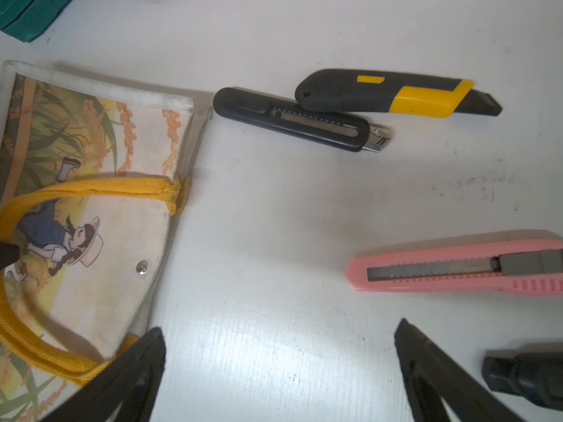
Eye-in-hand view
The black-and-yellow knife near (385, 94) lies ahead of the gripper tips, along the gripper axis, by 140 millimeters.
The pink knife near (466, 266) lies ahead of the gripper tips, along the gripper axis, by 73 millimeters.
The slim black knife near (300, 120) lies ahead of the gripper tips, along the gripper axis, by 156 millimeters.
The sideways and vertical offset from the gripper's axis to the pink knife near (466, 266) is 136 millimeters right and 22 millimeters down.
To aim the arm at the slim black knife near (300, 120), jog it 21 millimeters right and 60 millimeters up.
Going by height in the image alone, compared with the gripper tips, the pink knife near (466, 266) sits higher.
